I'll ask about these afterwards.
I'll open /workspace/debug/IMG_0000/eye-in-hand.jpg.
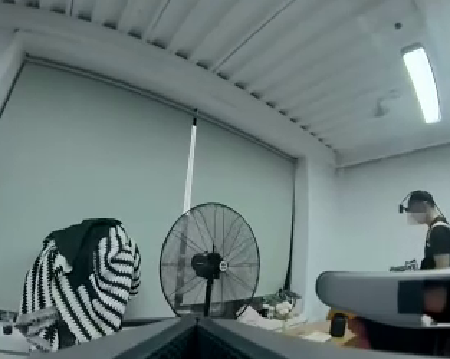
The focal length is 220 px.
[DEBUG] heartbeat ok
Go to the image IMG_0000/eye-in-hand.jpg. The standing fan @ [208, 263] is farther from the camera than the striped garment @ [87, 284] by 1.4 feet.
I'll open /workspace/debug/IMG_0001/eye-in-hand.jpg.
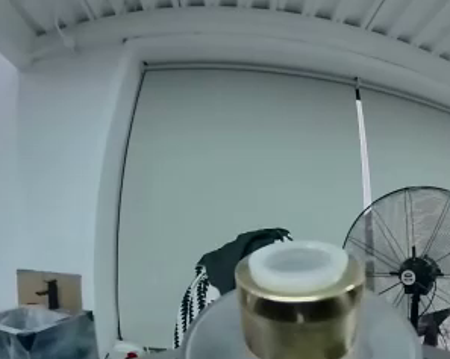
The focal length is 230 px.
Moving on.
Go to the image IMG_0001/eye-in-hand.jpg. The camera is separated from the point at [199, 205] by 4.9 feet.
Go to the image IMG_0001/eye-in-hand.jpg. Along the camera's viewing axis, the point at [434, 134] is 5.0 feet out.
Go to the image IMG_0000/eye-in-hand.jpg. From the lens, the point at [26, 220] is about 3.7 feet away.
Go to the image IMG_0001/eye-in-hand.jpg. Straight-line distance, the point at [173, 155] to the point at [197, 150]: 0.5 feet.
